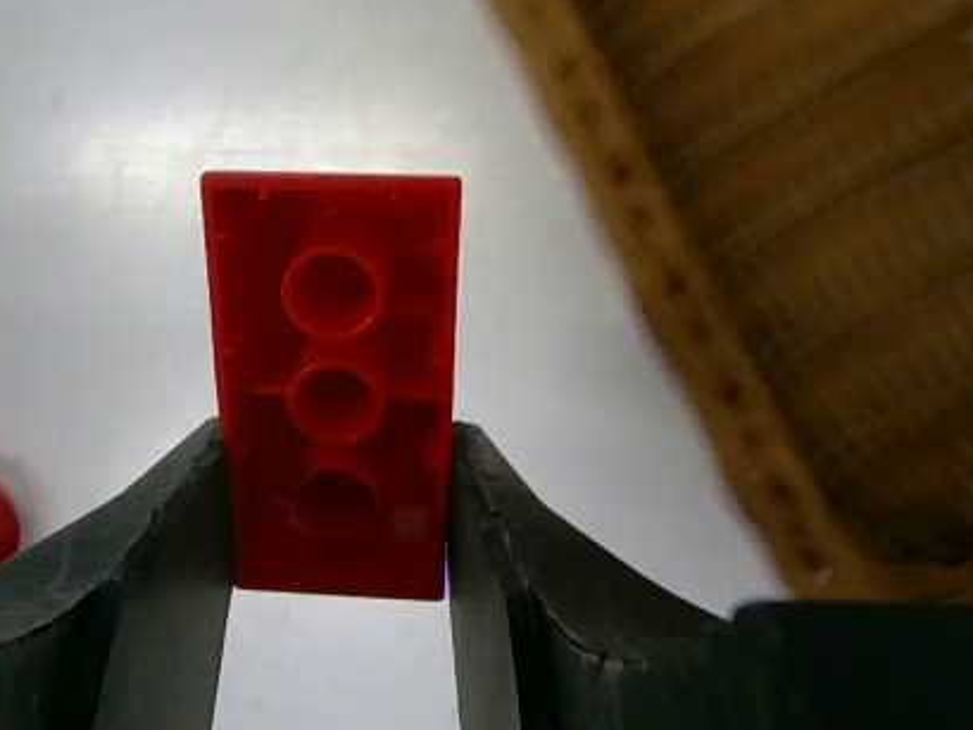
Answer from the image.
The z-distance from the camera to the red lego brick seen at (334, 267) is 12 cm.
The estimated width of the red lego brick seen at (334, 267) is 3 cm.
